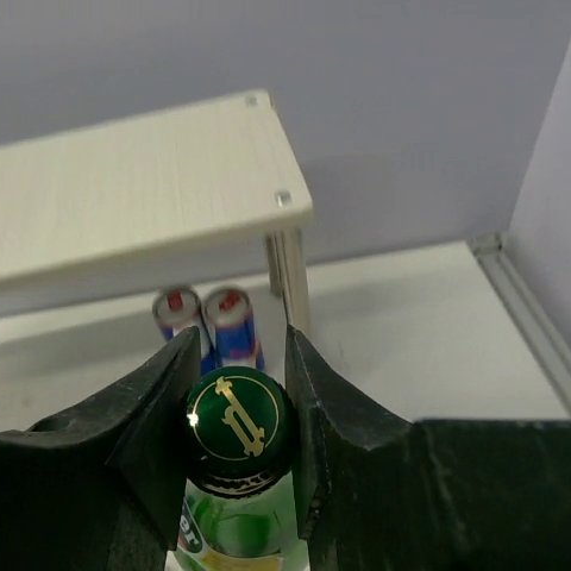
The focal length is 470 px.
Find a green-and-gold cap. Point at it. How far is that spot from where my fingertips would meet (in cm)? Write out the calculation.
Where the fingertips would meet: pixel (241, 341), depth: about 14.9 cm
Green-and-gold cap: pixel (242, 427), depth: about 10.1 cm
Forward = object depth - fingertip depth = 10.1 - 14.9 = -4.8 cm
Right of the fingertips: about 0.2 cm
Down from the fingertips: about 1.3 cm
Straight-line distance = sqrt(forward^2 + right^2 + down^2) = sqrt((-4.8)^2 + 0.2^2 + 1.3^2) = 5.0 cm
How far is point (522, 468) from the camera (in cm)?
3.1
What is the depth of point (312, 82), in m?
0.55
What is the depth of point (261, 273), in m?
0.77
